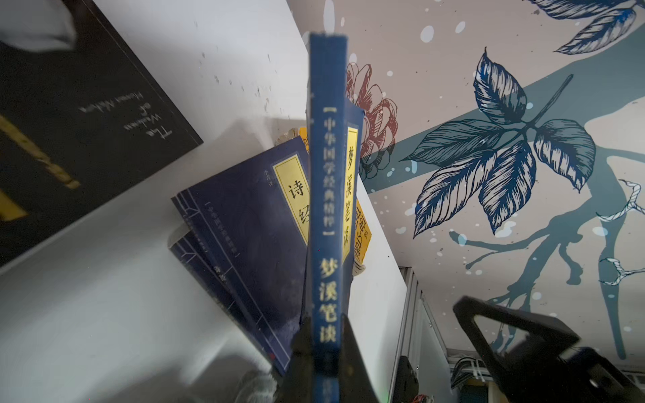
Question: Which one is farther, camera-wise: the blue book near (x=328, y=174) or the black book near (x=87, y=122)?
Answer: the black book

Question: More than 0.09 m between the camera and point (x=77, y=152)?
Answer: yes

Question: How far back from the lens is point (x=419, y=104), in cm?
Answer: ~46.0 cm

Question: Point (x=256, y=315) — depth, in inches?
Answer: ~7.2 in

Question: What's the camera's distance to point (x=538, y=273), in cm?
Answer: ~48.0 cm

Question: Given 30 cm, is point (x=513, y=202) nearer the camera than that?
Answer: no

